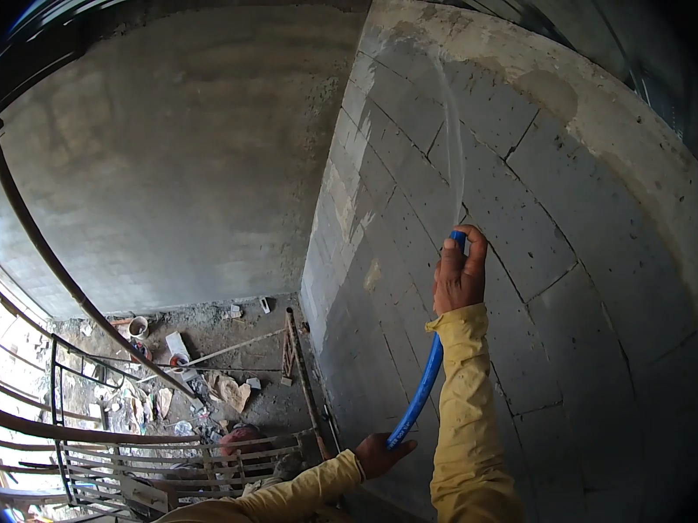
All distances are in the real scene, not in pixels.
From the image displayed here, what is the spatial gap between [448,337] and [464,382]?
63 mm

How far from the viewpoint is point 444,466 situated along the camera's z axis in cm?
26.5

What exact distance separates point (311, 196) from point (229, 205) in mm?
649

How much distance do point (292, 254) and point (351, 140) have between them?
1.430 m

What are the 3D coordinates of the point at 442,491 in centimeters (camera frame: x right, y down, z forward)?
(12.9, 30.4, 24.0)

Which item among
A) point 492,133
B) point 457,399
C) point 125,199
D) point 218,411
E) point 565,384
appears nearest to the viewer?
point 457,399

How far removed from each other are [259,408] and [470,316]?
282.2 cm

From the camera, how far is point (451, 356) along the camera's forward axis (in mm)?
306

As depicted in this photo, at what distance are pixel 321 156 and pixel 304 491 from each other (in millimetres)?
1869

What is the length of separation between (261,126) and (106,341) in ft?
10.367

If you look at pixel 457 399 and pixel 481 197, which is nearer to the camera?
pixel 457 399

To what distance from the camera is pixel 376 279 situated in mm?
1342

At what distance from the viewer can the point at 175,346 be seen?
2.338m

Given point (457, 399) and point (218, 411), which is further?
point (218, 411)

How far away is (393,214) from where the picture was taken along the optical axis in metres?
1.133

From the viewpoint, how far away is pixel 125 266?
1929mm

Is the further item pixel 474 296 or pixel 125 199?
pixel 125 199

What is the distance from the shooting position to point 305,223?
231.5 centimetres

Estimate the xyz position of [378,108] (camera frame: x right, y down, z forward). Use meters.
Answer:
(0.141, -0.730, 1.119)

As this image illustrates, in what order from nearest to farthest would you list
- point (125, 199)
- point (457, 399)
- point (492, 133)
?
point (457, 399), point (492, 133), point (125, 199)

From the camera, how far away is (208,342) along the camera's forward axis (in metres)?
2.653

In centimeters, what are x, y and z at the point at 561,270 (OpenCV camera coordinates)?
(48.8, 1.3, 47.0)

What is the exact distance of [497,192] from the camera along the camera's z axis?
0.626 meters
